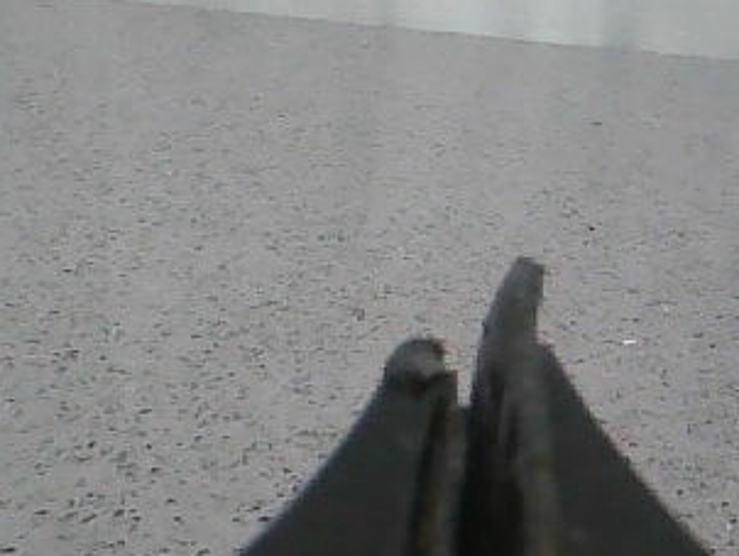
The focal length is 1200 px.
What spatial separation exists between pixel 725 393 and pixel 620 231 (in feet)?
0.421

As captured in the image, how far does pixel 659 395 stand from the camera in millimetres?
352

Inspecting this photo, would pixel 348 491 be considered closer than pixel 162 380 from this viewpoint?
Yes

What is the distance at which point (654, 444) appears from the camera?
1.072ft

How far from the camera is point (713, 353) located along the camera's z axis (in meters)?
0.379

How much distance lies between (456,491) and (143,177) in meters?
0.401

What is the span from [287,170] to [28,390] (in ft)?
0.655

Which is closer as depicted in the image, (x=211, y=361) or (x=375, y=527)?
(x=375, y=527)

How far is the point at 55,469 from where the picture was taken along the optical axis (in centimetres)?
30.4

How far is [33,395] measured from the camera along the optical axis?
1.094 feet

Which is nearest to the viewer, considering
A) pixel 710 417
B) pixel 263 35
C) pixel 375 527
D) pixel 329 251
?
pixel 375 527

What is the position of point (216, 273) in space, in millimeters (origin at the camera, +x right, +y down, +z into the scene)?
(-51, -2, 412)

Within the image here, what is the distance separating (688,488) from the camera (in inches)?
12.13

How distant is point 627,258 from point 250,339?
0.508ft

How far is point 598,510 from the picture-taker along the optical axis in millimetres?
86

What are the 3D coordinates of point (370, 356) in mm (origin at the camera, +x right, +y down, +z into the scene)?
(1, 23, 365)

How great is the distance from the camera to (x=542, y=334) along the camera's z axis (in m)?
0.382

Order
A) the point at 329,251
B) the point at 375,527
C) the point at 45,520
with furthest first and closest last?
1. the point at 329,251
2. the point at 45,520
3. the point at 375,527

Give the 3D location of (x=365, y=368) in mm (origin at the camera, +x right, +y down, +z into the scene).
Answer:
(-1, 26, 357)

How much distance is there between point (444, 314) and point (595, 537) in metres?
0.311

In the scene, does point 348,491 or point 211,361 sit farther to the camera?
point 211,361

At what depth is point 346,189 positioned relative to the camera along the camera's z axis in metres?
0.496

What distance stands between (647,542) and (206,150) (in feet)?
1.513
